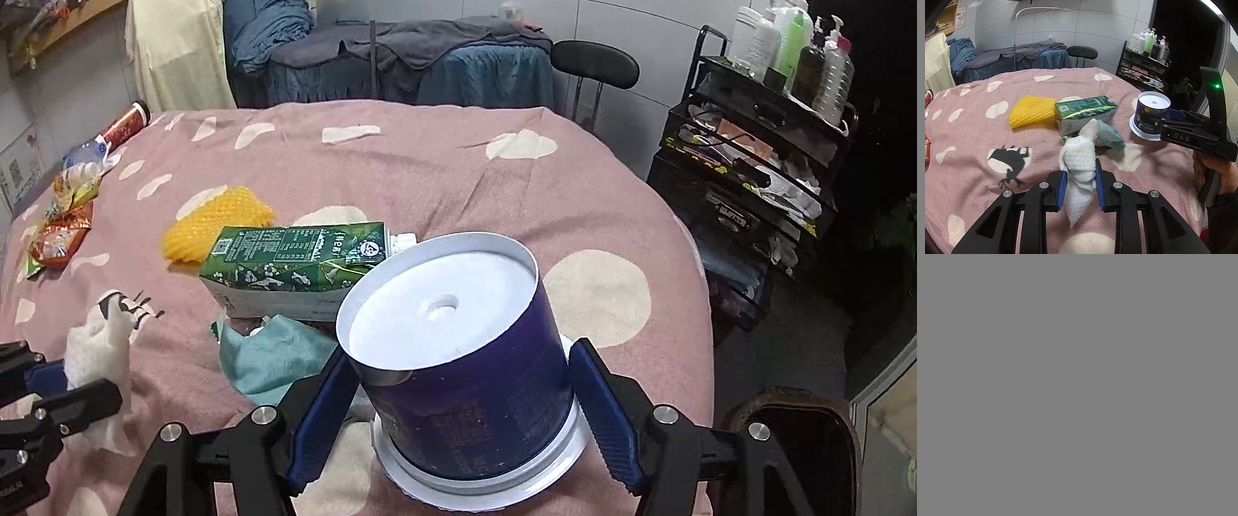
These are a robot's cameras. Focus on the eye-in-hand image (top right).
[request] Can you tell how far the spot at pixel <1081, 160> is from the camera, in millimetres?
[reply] 106
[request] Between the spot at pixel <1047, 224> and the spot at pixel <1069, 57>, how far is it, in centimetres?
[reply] 140.7
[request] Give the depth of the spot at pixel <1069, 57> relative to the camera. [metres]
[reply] 1.199
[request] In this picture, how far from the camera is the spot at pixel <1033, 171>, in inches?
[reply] 5.4
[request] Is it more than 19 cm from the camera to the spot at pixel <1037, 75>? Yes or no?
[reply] Yes
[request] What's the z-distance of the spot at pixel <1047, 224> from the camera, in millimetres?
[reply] 102
